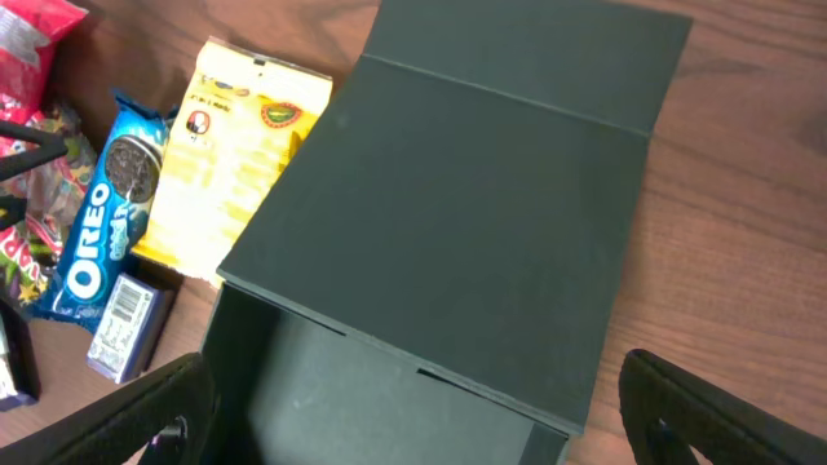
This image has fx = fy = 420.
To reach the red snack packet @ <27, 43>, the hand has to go left.
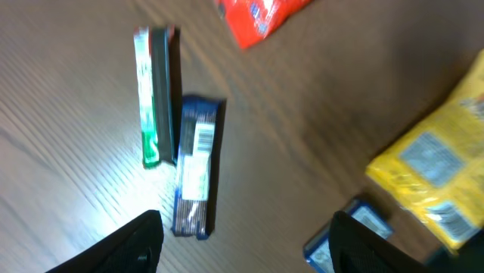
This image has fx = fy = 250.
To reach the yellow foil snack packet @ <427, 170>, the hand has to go right.
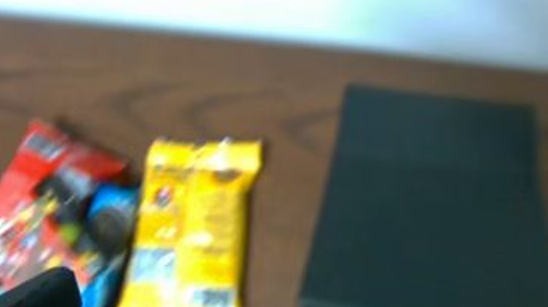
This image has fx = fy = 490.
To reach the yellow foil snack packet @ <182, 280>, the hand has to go left.
